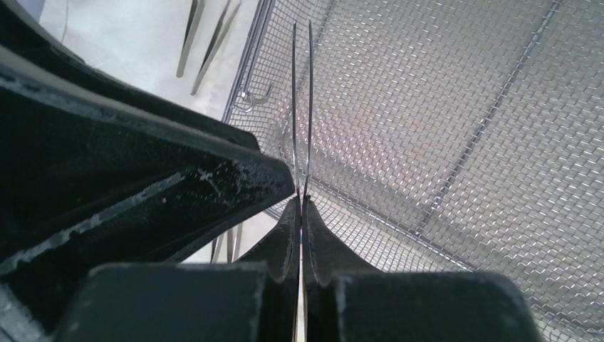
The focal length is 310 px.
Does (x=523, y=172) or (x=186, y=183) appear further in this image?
(x=523, y=172)

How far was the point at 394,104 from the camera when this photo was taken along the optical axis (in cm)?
25.8

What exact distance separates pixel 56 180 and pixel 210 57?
0.283 m

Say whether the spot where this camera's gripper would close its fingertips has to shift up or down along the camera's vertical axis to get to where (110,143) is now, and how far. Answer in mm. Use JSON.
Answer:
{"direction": "up", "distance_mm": 24}

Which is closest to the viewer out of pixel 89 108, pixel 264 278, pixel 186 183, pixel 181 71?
pixel 264 278

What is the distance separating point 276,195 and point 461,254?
21.1 cm

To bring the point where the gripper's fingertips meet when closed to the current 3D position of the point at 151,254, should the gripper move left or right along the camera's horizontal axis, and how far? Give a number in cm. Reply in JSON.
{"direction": "left", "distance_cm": 4.5}

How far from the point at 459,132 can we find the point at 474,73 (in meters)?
0.045

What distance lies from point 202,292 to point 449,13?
27.0cm

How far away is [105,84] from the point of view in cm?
10.5

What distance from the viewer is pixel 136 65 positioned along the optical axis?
0.371 metres

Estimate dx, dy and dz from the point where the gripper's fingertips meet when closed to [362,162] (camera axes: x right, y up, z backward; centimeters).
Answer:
(5.3, 2.4, -12.8)

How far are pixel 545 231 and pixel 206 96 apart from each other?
33.3 cm

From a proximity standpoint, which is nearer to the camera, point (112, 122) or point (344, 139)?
point (112, 122)

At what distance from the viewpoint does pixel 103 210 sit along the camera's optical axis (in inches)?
3.08

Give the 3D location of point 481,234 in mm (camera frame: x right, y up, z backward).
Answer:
(143, -51, -246)

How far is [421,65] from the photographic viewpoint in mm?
246

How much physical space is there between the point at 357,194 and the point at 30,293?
0.241 m

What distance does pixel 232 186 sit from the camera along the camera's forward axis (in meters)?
0.100

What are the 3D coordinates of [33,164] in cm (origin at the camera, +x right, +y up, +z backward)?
(-6.4, 0.2, -7.2)

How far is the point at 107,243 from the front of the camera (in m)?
0.086

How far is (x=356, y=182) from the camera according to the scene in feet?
0.925

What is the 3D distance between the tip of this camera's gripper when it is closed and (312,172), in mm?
151

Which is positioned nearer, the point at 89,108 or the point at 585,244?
the point at 89,108

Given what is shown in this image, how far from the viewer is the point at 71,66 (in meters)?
0.100

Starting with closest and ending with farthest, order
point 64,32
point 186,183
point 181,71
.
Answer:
point 186,183 < point 181,71 < point 64,32

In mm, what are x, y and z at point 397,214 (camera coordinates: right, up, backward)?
(82, -39, -271)
